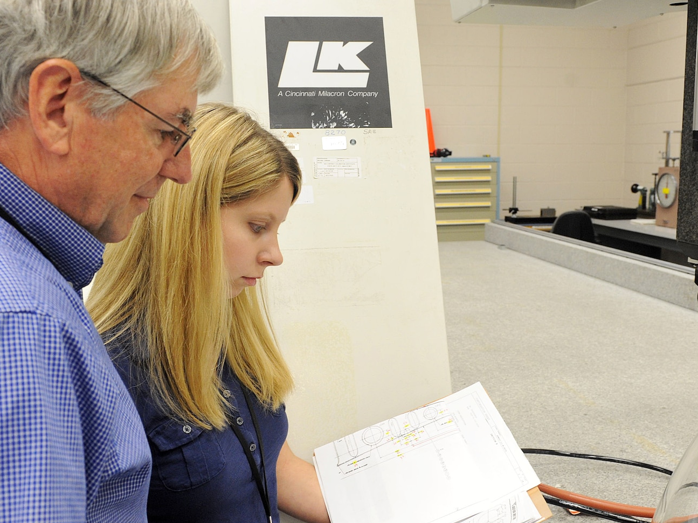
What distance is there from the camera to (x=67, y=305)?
1.63 ft

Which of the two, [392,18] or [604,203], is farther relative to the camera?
[604,203]

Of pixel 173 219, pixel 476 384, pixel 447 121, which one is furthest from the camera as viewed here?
pixel 447 121

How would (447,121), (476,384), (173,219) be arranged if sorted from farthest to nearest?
(447,121) > (476,384) > (173,219)

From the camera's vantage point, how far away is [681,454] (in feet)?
4.98

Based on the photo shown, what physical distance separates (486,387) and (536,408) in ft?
0.67

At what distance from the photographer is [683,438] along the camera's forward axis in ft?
5.29

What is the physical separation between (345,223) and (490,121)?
240 inches

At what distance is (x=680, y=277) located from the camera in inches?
111

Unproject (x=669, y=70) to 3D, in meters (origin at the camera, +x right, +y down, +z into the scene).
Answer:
(2.83, -1.69, 6.35)

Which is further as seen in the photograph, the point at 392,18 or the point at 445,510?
the point at 392,18

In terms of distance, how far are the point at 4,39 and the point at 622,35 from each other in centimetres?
748

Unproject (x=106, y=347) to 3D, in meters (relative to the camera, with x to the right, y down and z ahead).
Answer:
(-0.28, 0.10, 0.89)

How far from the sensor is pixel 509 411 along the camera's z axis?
184 centimetres

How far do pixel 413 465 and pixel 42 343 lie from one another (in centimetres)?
71

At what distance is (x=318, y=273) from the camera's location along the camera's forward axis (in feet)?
3.95

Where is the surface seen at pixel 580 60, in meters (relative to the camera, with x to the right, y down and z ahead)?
(2.25, -1.96, 7.06)

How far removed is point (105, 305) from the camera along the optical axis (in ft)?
2.99

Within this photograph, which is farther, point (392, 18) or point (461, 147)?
point (461, 147)

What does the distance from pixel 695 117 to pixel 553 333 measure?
153cm

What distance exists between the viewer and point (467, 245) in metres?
4.96

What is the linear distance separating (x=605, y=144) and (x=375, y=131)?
653 centimetres

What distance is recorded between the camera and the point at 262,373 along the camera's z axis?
1.00m
